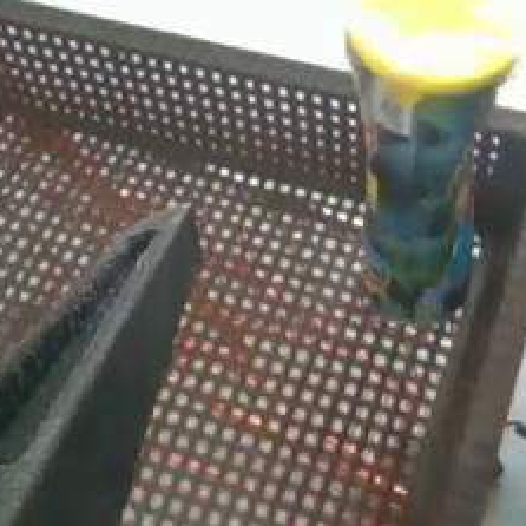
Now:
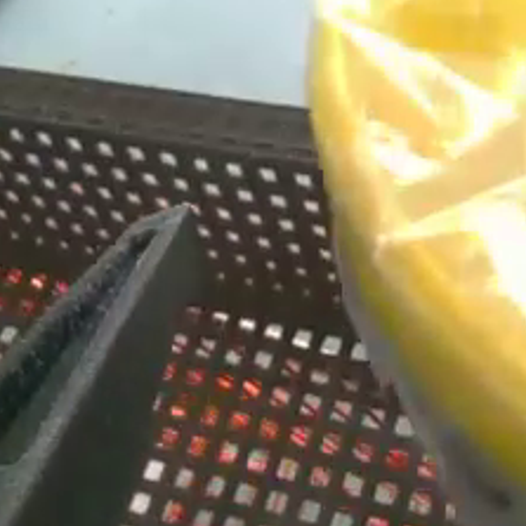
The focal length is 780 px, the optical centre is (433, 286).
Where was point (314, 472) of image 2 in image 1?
[268, 241]
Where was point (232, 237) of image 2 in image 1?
[235, 113]
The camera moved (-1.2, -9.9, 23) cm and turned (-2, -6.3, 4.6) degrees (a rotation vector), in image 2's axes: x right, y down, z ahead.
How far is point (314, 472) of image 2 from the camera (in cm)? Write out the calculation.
Same point in image 1: (268, 241)
Lens distortion: small
Without the rotation = (268, 241) rotated by (2, 6.3, -4.6) degrees = (351, 224)
Shift in y = 224 − 472 = -248 px
Pixels from centre = 224 − 286 = -62 px
Depth = (focal length × move down − pixels from centre × move ahead) / shift = (780 × (-9.9) − (-62) × 23) / (-248) = (-7722 − (-1426)) / (-248) = -6296 / (-248) = 25.4 cm
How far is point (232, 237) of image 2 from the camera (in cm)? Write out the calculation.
Same point in image 1: (235, 113)
Lens distortion: small
Without the rotation = (235, 113) rotated by (2, 6.3, -4.6) degrees = (309, 101)
Shift in y = 101 − 237 = -136 px
Pixels from centre = 101 − 286 = -185 px
Depth = (focal length × move down − pixels from centre × move ahead) / shift = (780 × (-9.9) − (-185) × 23) / (-136) = (-7722 − (-4255)) / (-136) = -3467 / (-136) = 25.5 cm
